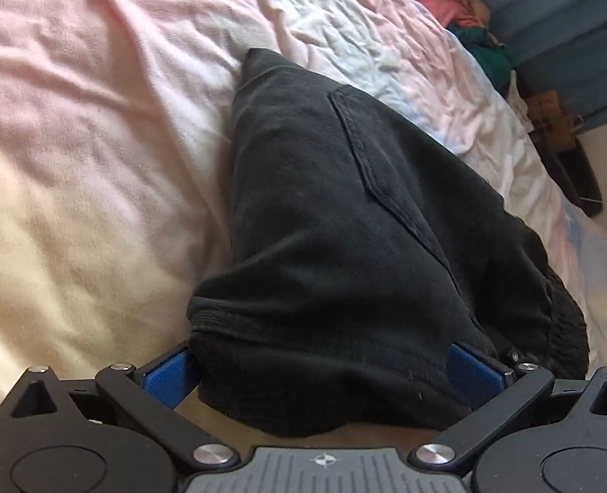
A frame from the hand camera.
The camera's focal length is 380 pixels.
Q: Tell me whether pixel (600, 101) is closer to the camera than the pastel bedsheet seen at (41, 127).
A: no
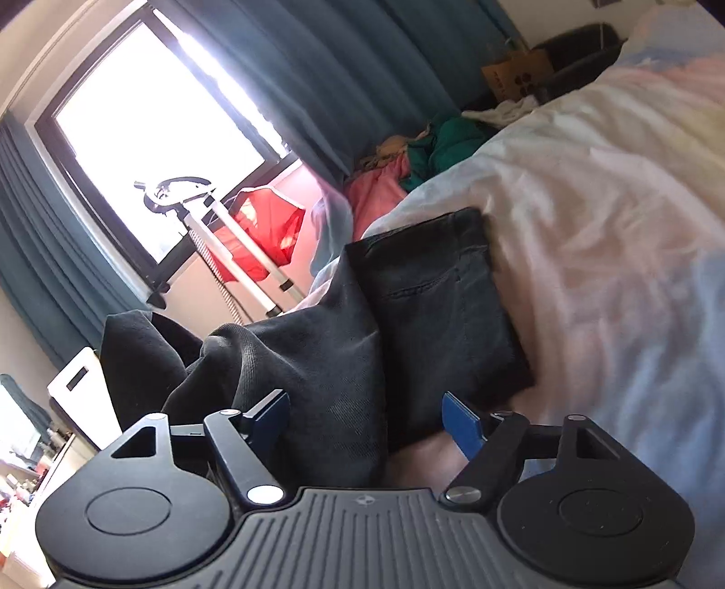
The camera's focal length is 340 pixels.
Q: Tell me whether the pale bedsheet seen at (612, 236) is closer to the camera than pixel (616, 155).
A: yes
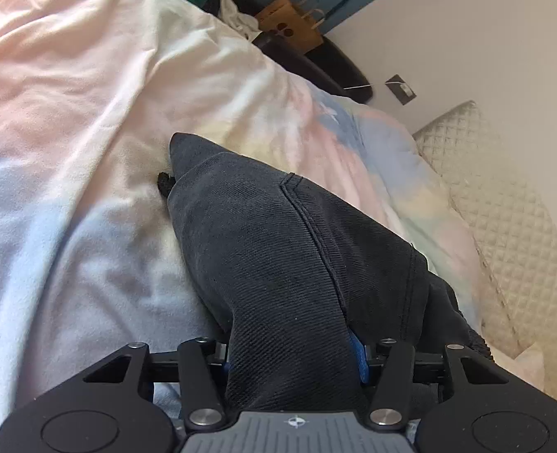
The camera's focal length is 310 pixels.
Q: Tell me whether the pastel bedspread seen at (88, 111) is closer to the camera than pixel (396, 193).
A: yes
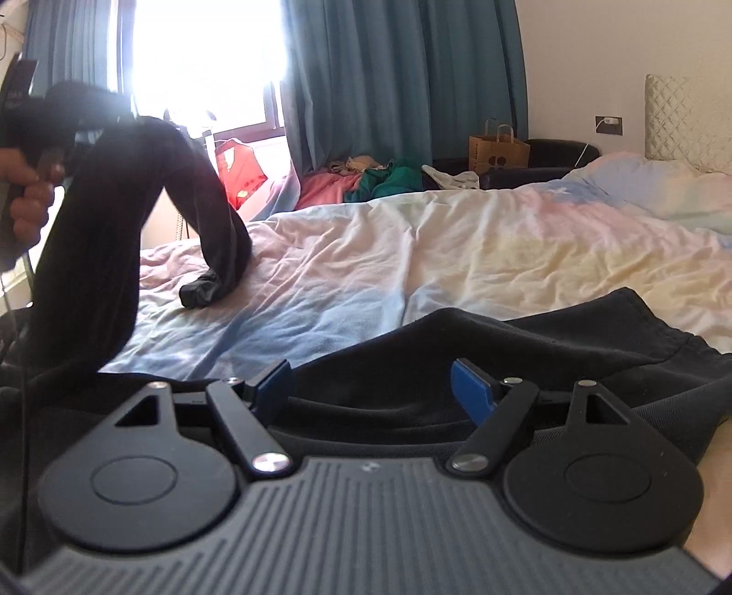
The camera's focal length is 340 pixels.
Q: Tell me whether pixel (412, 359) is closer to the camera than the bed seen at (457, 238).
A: yes
